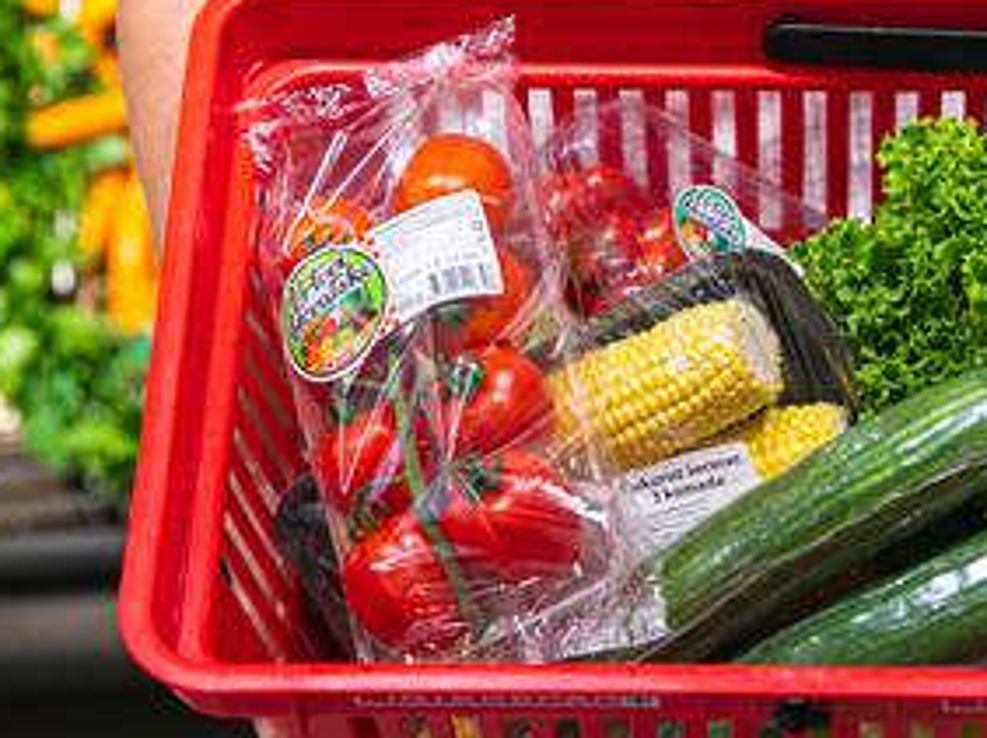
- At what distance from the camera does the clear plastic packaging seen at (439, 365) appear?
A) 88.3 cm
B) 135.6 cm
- A)
